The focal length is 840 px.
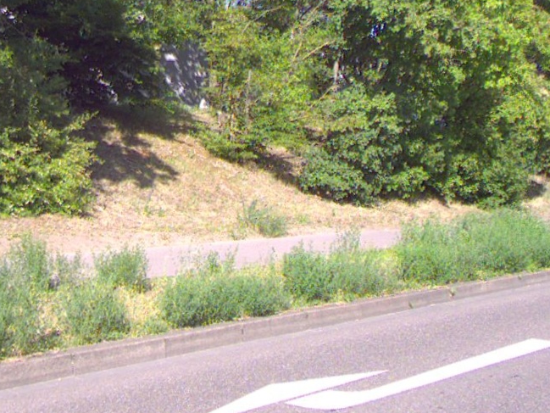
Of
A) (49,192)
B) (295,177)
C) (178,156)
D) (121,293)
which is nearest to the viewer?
(121,293)

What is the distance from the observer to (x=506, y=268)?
41.2 feet

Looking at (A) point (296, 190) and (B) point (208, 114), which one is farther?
(B) point (208, 114)

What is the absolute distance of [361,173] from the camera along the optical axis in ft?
61.7

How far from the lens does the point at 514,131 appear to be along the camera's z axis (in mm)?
23282

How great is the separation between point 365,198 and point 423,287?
9003 millimetres

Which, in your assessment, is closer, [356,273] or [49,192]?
[356,273]

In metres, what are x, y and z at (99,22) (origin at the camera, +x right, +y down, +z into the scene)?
(-3.52, -3.60, 16.69)

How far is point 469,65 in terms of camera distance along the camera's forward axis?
20.8 m

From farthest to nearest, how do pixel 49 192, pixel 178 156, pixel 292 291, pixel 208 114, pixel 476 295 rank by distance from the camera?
pixel 208 114
pixel 178 156
pixel 49 192
pixel 476 295
pixel 292 291

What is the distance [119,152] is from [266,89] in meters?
3.59

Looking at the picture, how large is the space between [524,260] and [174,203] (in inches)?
222

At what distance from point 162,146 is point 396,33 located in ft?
17.7

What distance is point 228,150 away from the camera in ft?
61.6

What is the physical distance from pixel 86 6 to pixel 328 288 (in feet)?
30.7

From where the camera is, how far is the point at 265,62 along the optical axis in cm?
2246

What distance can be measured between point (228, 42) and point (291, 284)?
10637 millimetres

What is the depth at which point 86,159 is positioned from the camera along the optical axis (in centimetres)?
1531

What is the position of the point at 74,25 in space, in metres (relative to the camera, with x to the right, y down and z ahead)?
(-4.07, -3.59, 16.74)

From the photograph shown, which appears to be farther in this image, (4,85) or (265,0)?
(265,0)

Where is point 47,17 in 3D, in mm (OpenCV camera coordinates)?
(-4791, -3890, 17300)

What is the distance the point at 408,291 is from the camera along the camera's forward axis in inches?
402

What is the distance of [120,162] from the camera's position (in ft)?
52.2
